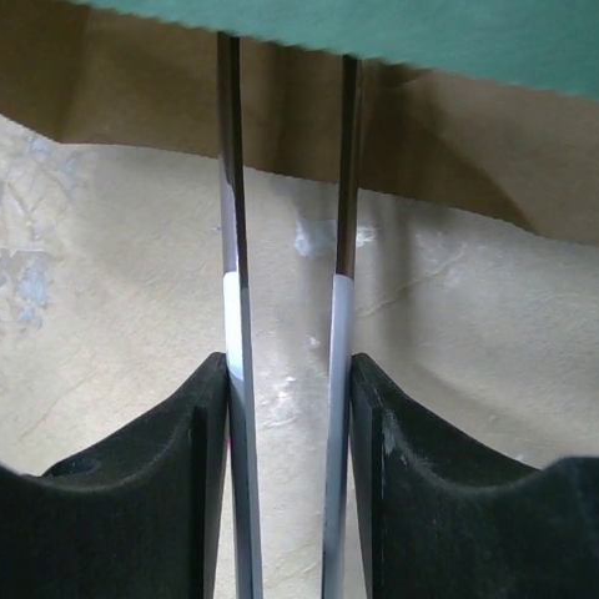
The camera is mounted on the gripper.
Relative to the jaws, the side-to-side position of the rod at (228, 71) is 17 mm left.
The camera depth at the rod at (228, 71) is 147 mm.
